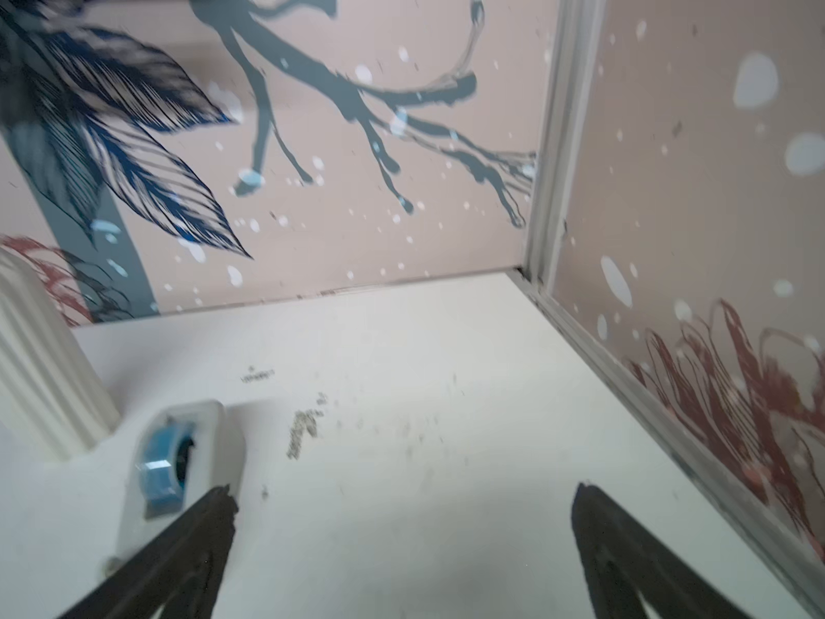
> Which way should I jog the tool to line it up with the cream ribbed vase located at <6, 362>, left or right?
Left for the cream ribbed vase located at <6, 362>.
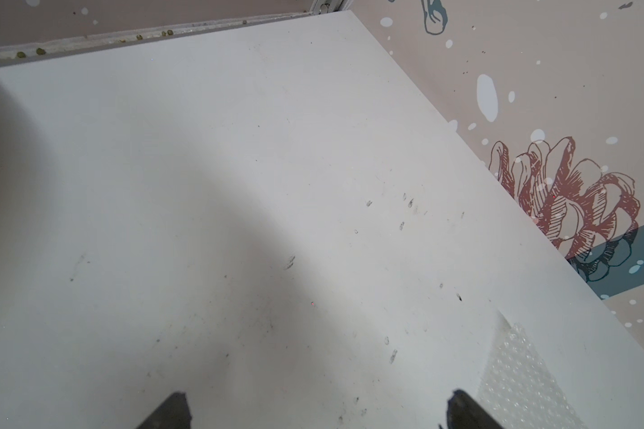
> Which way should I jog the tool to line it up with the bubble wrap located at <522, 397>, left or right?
Right for the bubble wrap located at <522, 397>.
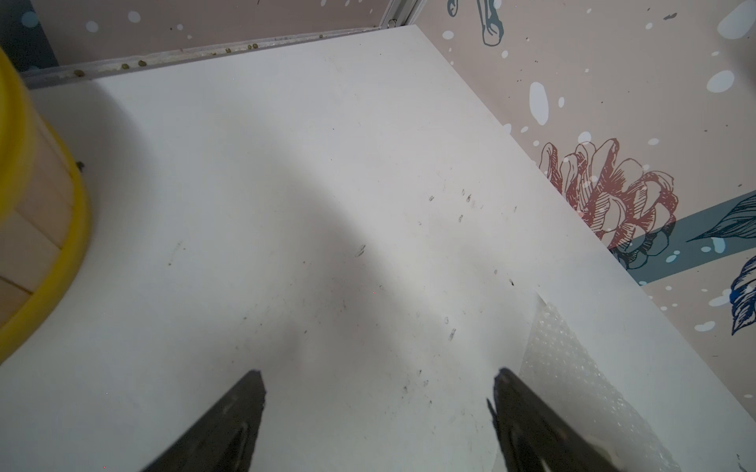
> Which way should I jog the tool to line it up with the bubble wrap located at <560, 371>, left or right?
Right for the bubble wrap located at <560, 371>.
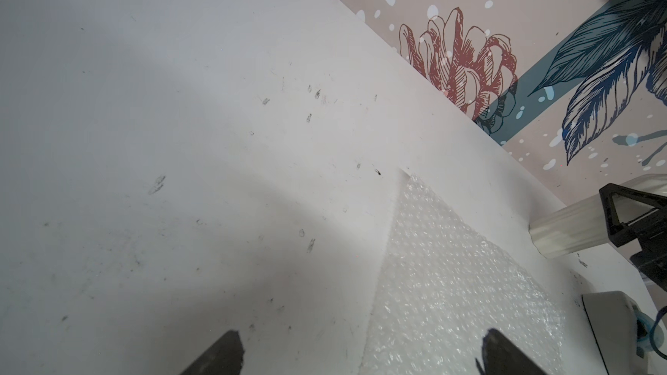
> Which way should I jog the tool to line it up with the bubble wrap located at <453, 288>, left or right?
Right for the bubble wrap located at <453, 288>.
